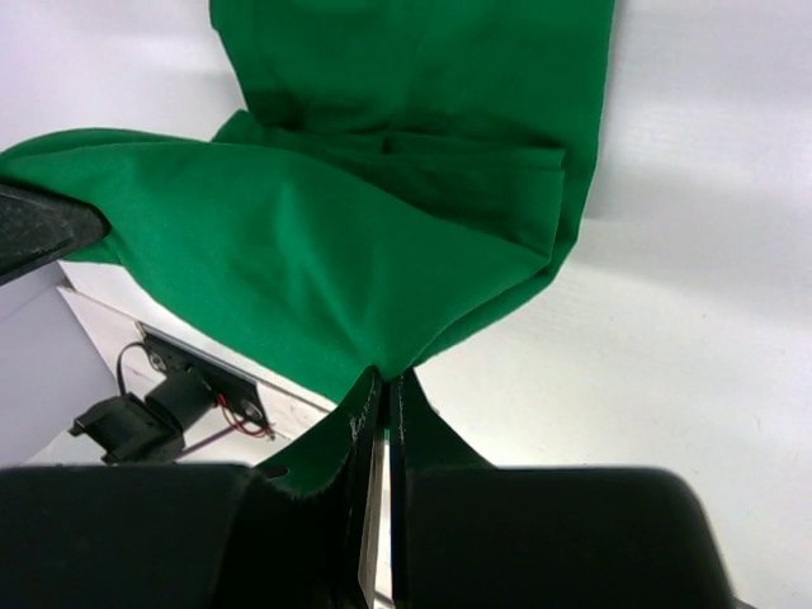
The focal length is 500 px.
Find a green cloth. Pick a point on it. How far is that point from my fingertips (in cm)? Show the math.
Where the fingertips would meet: at (390, 373), depth ≈ 14.9 cm
Green cloth: at (281, 221), depth ≈ 17.1 cm
Forward = object depth − fingertip depth = 17.1 − 14.9 = 2.2 cm
Right of the fingertips ≈ -3.8 cm
Down from the fingertips ≈ -4.9 cm
Distance = √(forward² + right² + down²) = √(2.2² + (-3.8)² + (-4.9)²) = 6.6 cm
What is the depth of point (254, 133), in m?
0.283
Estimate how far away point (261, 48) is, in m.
0.259
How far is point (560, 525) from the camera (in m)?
0.031
